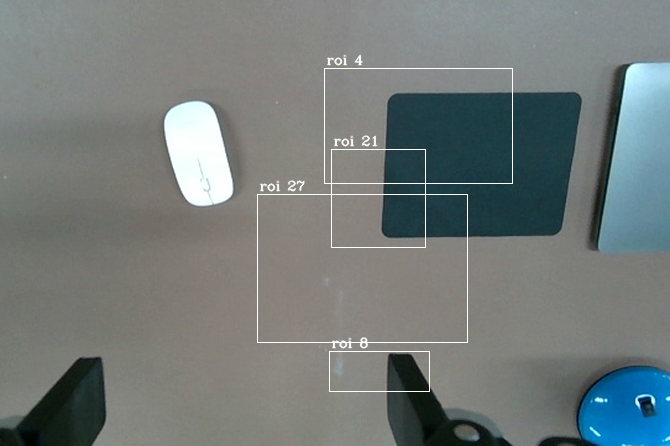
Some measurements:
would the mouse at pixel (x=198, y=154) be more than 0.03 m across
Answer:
Yes
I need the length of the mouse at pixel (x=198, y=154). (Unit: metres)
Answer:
0.112
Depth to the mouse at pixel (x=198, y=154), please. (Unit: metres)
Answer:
0.502
